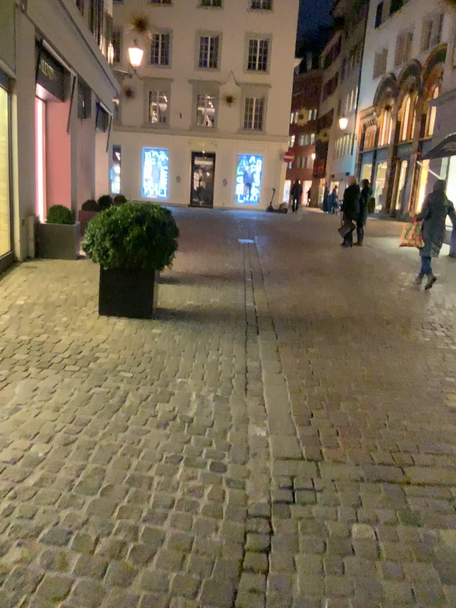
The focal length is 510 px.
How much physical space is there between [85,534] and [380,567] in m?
1.07

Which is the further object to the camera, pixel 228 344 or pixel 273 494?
pixel 228 344

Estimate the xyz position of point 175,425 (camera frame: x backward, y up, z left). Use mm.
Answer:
(-2740, -691, 278)

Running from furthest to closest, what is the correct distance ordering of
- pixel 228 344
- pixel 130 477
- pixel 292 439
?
1. pixel 228 344
2. pixel 292 439
3. pixel 130 477

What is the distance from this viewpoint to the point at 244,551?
1.87 metres

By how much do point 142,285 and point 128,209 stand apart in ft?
2.26

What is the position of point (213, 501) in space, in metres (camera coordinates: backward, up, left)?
(-2.13, -0.86, 0.06)

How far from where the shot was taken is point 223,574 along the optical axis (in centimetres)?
174

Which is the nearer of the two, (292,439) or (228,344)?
(292,439)

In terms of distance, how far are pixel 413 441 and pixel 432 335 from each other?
224cm

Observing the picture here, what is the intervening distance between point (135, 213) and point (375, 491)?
309 centimetres

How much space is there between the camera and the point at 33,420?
8.55 feet

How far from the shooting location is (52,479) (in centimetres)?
213

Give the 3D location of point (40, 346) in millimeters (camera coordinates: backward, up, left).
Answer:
(-3688, -360, 1359)

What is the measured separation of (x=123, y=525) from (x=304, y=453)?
1027 mm

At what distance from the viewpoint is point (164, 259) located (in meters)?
4.73

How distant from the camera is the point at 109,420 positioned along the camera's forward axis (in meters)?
2.70

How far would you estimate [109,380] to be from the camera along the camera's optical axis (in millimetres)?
3236

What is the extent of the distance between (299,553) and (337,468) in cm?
65

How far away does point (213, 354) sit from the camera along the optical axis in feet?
13.0

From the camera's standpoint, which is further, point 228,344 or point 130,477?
point 228,344

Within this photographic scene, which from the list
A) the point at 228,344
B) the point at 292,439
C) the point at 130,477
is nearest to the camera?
the point at 130,477

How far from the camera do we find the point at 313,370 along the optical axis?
3738 mm
